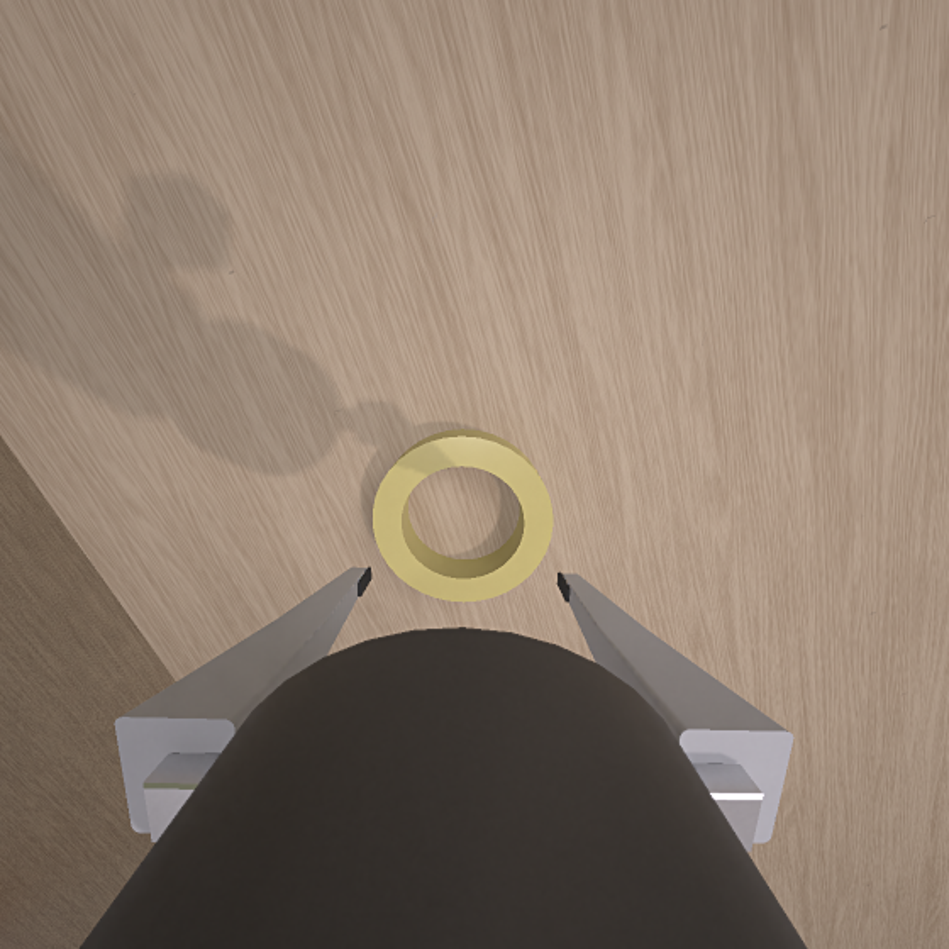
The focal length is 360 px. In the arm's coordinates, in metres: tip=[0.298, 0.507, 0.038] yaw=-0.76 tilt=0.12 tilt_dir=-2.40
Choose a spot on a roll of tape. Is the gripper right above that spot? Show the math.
Roll of tape: pixel (451, 570)
Going straight down, the gripper lands at: (469, 490)
Offset right in the image ≈ -0.010 m
Offset up in the image ≈ -0.052 m
Image right, in the arm's axes = (cos(yaw), sin(yaw)) = (cos(-0.76), sin(-0.76)) = (0.725, -0.689)
Image up, in the arm's axes = (-sin(yaw), cos(yaw)) = (0.689, 0.725)
Move = offset right × image right + offset up × image up = -0.010 × (0.725, -0.689) + (-0.052) × (0.689, 0.725) = (-0.043, -0.031) m
Target = tip + move = (0.298, 0.507) + (-0.043, -0.031) = (0.255, 0.476) m
Length of the move = √((-0.043)² + (-0.031)²) = 0.053 m
Lined up (within 0.02 m)? 0.053 ≥ 0.02, so no
